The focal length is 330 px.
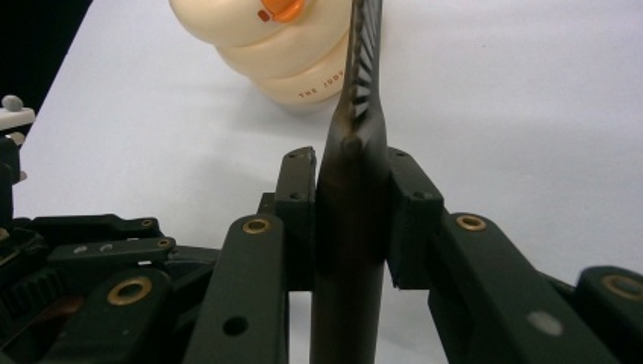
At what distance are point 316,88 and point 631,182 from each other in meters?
0.16

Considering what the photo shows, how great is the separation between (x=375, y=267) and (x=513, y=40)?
6.42 inches

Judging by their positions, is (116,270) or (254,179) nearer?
(116,270)

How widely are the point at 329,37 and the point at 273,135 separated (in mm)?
87

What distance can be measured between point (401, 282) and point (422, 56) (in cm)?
16.5

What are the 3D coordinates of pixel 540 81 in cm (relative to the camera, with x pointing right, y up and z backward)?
(11.1, 5.1, -16.6)

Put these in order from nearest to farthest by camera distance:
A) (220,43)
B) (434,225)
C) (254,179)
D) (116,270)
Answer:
(434,225) → (116,270) → (220,43) → (254,179)

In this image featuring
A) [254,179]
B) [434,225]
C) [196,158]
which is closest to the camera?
[434,225]

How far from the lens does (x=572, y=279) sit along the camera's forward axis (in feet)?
0.45

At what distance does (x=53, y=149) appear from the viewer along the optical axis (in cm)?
40.3

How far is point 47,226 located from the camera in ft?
0.48

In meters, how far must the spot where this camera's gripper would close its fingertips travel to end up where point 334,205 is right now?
0.03

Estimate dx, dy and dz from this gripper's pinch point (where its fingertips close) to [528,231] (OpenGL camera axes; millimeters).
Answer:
(85, -16, -37)

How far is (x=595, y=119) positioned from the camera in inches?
5.89

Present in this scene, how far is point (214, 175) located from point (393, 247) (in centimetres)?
20.2

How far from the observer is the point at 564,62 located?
16.3 cm

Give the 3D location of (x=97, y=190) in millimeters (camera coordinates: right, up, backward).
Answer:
(-225, -9, -330)

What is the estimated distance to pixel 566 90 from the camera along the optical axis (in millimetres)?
159

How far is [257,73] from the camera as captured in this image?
0.650 feet

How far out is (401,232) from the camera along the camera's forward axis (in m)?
0.08

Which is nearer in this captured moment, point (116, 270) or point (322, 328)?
point (322, 328)

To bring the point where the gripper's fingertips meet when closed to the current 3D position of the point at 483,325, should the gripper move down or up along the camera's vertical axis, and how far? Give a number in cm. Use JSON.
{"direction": "down", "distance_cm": 1.8}

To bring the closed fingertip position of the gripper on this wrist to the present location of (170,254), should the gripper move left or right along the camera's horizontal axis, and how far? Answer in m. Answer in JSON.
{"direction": "left", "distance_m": 0.073}

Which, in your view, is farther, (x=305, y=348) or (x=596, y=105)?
(x=305, y=348)

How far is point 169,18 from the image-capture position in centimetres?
36.7

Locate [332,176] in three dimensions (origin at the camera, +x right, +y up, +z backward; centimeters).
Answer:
(0.3, 0.1, -8.3)

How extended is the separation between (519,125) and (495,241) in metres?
0.12
